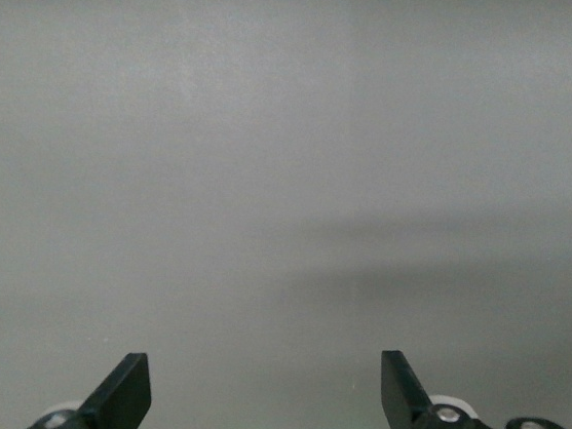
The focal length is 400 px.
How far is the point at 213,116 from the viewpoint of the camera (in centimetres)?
53.2

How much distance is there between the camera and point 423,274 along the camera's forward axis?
570 millimetres

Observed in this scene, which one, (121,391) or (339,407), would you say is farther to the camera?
(339,407)

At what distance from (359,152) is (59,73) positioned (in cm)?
40.9

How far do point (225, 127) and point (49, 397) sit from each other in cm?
51.3

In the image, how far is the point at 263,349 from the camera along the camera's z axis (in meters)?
0.601

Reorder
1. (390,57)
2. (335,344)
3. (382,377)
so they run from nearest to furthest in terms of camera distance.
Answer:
(382,377) → (390,57) → (335,344)

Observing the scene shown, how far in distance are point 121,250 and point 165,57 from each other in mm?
273

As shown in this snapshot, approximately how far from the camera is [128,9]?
50.8cm

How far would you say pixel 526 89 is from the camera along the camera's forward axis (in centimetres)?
51.6

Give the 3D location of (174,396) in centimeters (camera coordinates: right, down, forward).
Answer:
(-17.7, 28.9, 62.1)

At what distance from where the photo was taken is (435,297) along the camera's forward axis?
1.892ft

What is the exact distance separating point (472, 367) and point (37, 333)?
2.201 feet

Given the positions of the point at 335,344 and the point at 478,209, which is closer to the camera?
the point at 478,209

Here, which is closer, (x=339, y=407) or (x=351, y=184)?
(x=351, y=184)

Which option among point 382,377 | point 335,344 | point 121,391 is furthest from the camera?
point 335,344

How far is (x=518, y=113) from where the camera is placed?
0.522m

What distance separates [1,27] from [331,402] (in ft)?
2.286

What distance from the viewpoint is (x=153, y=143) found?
541mm

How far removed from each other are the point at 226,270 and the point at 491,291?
0.389 meters

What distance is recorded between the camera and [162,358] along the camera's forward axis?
0.608 m

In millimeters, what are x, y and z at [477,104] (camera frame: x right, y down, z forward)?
(251, -145, 521)

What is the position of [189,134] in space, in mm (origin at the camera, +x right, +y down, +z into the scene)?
(-129, -106, 538)
